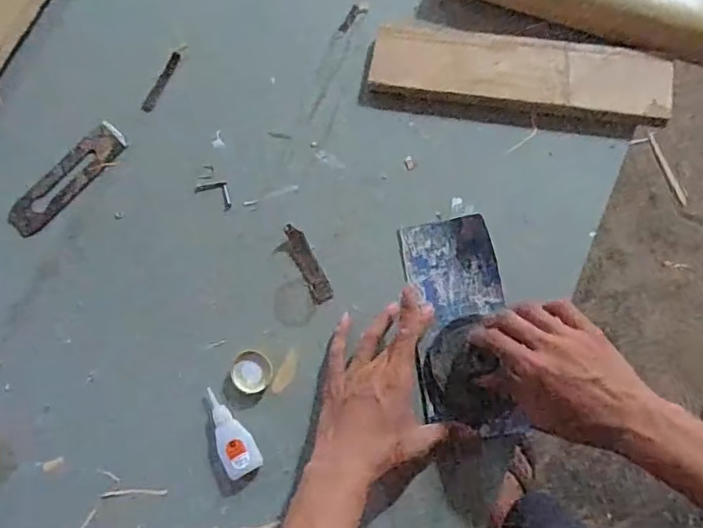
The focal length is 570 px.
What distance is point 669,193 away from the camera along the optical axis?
153.0cm

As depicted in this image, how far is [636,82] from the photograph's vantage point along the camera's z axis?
596mm

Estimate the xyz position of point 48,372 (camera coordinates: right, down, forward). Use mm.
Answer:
(-296, 106, 535)

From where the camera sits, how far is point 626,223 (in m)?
1.485

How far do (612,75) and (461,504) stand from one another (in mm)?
446

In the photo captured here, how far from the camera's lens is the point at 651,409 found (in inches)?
17.25

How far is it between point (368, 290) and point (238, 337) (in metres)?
0.135

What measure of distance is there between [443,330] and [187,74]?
0.395m

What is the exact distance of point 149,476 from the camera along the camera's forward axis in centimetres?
51.2

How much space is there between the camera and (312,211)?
582mm

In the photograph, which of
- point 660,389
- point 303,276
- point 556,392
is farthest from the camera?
point 660,389

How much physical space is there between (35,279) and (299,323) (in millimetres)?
276

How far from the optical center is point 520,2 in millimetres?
630

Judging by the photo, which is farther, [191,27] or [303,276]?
[191,27]

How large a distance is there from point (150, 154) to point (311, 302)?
0.782ft

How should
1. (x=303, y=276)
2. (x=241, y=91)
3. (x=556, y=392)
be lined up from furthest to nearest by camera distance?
(x=241, y=91), (x=303, y=276), (x=556, y=392)

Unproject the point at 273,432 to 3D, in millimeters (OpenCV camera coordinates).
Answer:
(-73, 156, 521)

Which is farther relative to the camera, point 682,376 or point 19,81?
point 682,376

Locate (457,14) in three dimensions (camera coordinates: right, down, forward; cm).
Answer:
(11.9, -28.1, 65.4)

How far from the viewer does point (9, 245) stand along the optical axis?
0.561 m

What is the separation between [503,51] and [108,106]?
42.9 centimetres

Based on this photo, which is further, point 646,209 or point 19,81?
point 646,209

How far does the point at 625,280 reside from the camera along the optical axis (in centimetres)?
145.7
